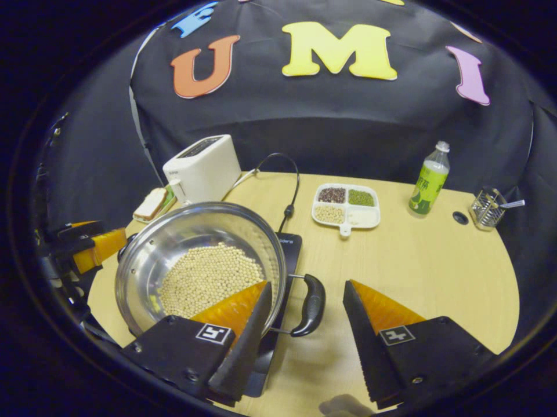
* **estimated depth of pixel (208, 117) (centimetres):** 59.0
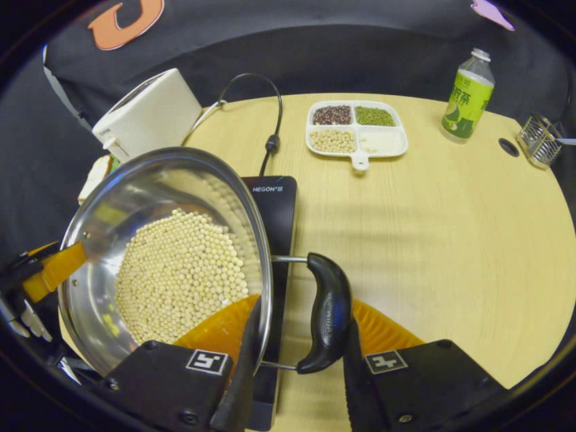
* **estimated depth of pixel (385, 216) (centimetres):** 24.8
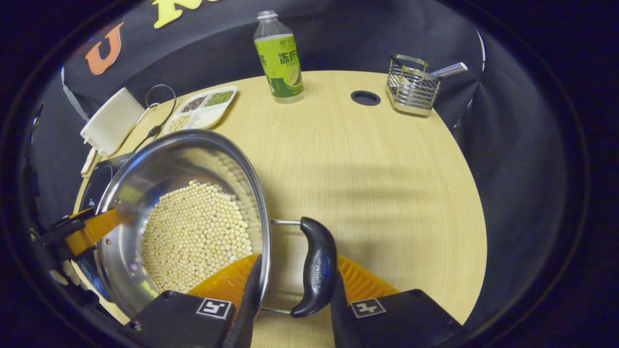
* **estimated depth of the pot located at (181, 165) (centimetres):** 20.2
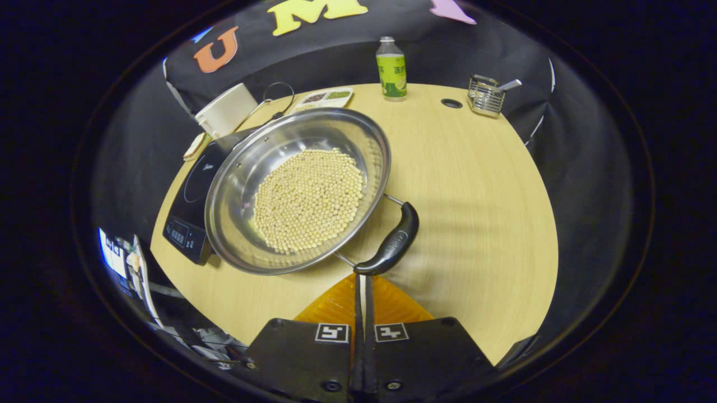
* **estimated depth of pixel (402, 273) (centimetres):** 18.7
